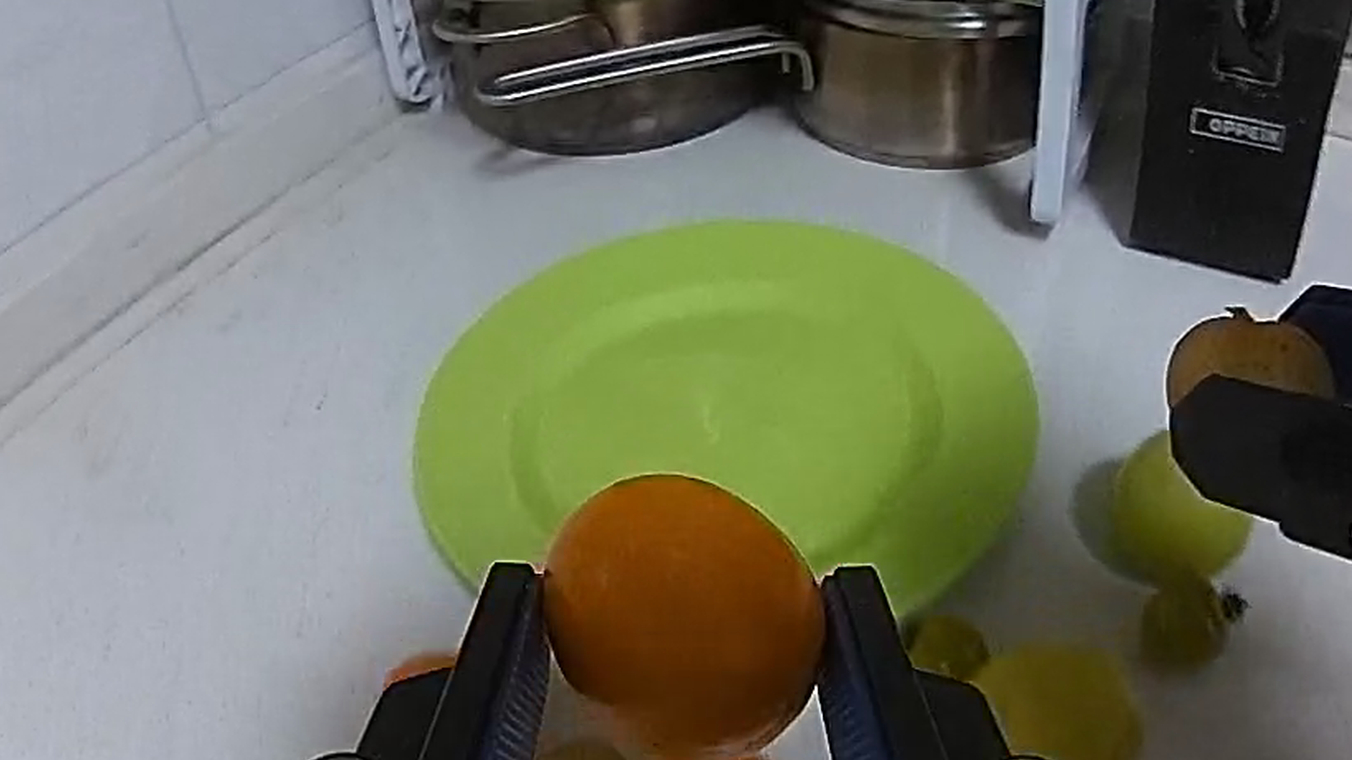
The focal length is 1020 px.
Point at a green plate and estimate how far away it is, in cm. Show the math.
Position in the image: (859, 307)
Opposite edges: (424, 391), (1039, 430)
Size in the image = sqrt((1039 - 424)**2 + (430 - 391)**2) = 616 px
Physical size ~ 22.4 cm
Distance from the camera = focal length * physical size / size in the image = 1020 * 22.4 / 616 = 37.1 cm
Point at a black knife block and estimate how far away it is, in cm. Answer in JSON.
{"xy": [1247, 43], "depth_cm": 35.7}
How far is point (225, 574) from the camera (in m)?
0.337
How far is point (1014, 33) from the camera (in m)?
0.439
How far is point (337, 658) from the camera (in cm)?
30.6
